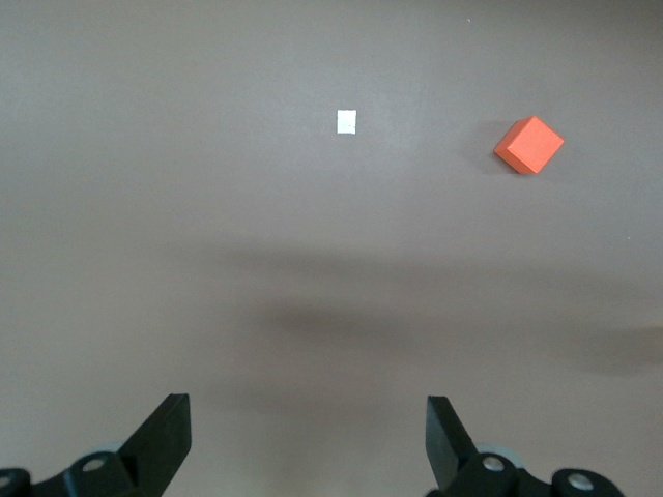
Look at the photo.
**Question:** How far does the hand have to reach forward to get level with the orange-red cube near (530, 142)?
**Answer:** 323 millimetres

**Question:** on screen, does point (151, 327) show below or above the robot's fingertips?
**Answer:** above

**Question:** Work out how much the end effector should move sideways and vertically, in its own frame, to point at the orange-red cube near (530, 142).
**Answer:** right: 241 millimetres, up: 165 millimetres

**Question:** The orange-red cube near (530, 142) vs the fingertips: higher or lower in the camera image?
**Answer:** higher

